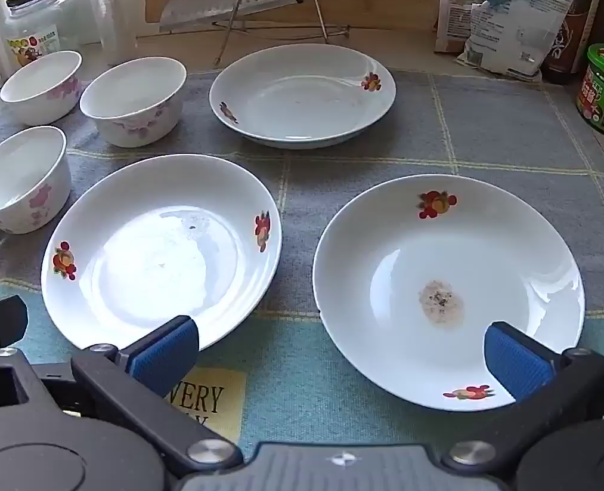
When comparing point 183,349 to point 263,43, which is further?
point 263,43

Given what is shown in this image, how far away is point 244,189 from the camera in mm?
337

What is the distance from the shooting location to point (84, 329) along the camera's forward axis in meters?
0.273

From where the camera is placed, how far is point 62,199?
352 mm

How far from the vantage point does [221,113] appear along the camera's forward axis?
40.1 cm

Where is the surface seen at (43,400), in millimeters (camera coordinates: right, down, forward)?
(-47, 28, 67)

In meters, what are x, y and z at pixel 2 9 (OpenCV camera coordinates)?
(-0.459, -0.335, 0.481)

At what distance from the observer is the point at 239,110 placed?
431 millimetres

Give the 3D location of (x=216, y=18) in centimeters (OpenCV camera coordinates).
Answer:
(-10.8, -27.0, 48.0)

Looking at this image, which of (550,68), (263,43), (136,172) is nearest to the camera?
(136,172)

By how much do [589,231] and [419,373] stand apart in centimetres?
20.8

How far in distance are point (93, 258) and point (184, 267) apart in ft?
0.257

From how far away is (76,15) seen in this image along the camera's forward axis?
0.515 m

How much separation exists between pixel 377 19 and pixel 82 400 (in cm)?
48.7

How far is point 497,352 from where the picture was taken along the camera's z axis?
0.387 ft

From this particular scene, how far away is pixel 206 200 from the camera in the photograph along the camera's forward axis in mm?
351

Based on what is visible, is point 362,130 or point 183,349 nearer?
point 183,349

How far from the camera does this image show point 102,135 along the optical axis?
39.9cm

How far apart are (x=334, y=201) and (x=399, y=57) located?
0.260m

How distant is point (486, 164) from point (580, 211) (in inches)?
3.92

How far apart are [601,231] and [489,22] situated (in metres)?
0.283

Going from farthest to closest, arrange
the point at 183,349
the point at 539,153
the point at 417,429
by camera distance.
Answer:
the point at 539,153 → the point at 417,429 → the point at 183,349
